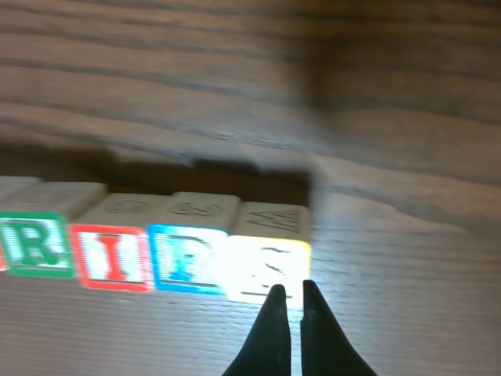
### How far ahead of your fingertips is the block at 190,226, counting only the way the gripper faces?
3 centimeters

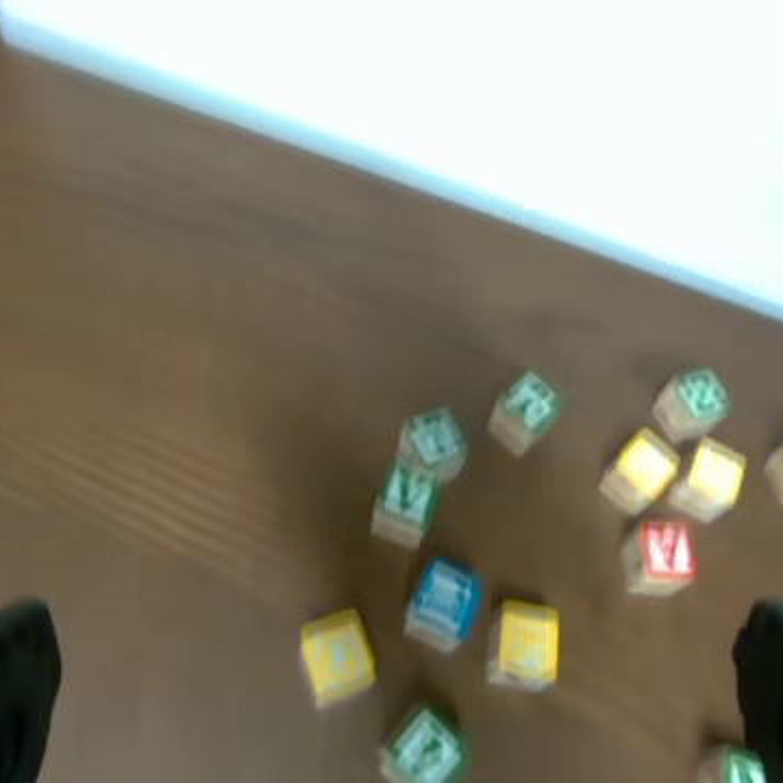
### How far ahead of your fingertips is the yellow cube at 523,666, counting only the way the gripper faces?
19 centimeters

